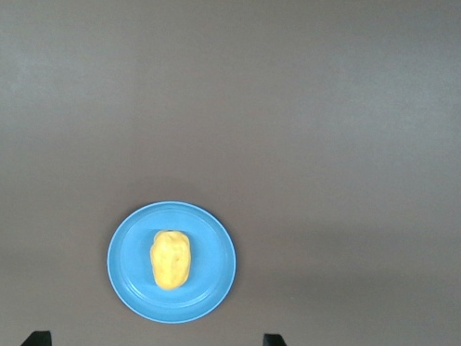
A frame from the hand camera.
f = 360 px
to line up with the gripper, the plate @ [211, 264] should go in the frame to the left.
The potato @ [170, 260] reaches the plate @ [211, 264] after moving, by the camera's directions, 62 mm to the right, 14 mm down and 49 mm forward.
